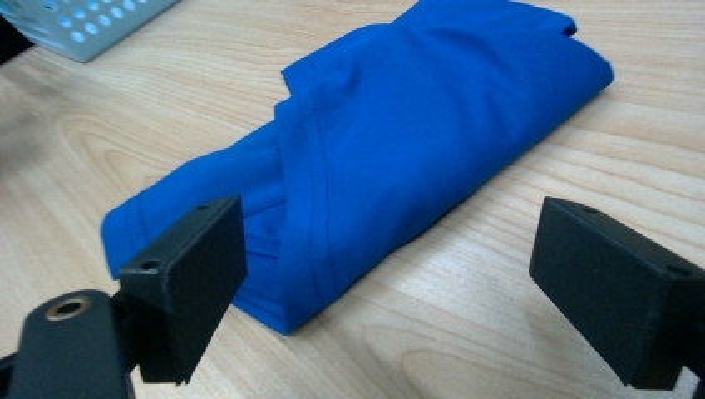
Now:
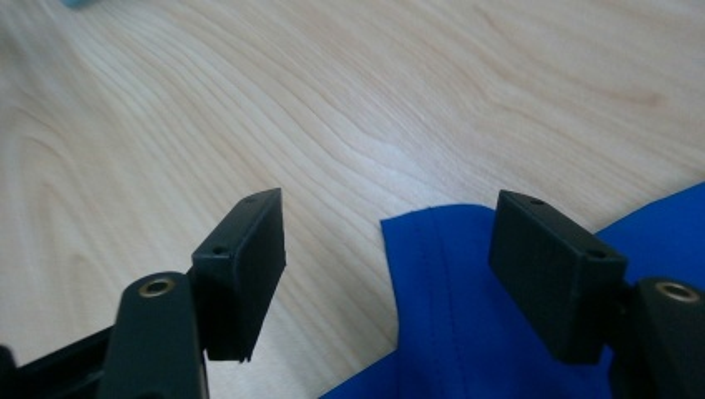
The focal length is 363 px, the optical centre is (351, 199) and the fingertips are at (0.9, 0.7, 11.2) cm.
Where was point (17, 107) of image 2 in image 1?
[57, 111]
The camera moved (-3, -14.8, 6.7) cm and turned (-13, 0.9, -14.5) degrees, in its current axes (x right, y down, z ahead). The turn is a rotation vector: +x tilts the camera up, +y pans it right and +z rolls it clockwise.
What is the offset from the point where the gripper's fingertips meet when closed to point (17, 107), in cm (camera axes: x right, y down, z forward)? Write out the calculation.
Same point in image 1: (57, 111)
Lens distortion: small
With the camera's turn undone = (57, 111) rotated by (13, -0.9, 14.5) degrees = (60, -69)
Disparity in y = -69 − 107 = -176 px
Pixels from centre = -69 − 199 = -268 px
Depth = (focal length × move down − pixels from centre × move ahead) ÷ disparity = (363 × (-14.8) − (-268) × 6.7) ÷ (-176) = (-5372.4 − (-1795.6)) ÷ (-176) = -3576.8 ÷ (-176) = 20.3 cm
Right of the camera ≈ -18.9 cm
Down from the camera ≈ -5.2 cm
Offset = (right, down, depth) − fingertips = (-18.9, -5.2, 20.3) − (0.9, 0.7, 11.2) = (-19.8, -5.9, 9.1) cm
Between the fingers? no
